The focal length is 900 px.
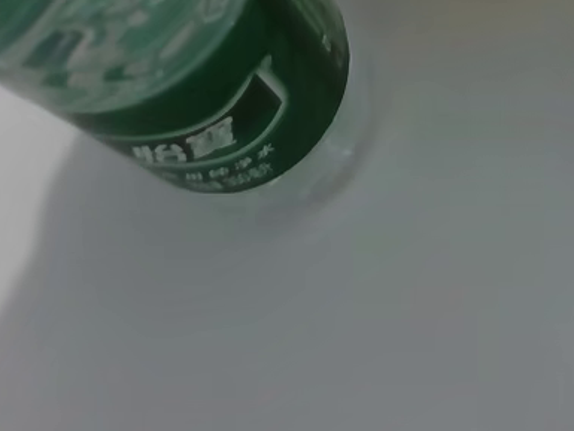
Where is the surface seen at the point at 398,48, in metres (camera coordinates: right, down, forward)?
(0.029, -0.043, 0.235)

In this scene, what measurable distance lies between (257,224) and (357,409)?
55 millimetres

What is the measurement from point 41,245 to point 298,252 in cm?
7.5

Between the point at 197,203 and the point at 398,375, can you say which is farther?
the point at 197,203

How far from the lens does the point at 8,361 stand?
0.251m

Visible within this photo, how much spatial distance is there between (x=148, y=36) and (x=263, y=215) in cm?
9.4

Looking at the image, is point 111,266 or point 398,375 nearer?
point 398,375

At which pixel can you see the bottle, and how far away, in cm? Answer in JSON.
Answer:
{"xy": [212, 60], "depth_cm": 16.0}

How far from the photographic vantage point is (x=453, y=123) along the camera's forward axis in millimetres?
225

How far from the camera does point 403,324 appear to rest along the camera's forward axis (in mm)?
217

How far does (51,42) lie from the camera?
143 millimetres

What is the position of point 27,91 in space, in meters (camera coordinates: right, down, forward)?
(-0.043, -0.020, 0.158)

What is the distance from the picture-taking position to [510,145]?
0.718ft

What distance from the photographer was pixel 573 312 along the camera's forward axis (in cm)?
20.4

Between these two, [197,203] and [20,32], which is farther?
[197,203]

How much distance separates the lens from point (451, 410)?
0.208 meters

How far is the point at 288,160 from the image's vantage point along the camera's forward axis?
202 mm

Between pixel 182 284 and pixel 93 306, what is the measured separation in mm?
26
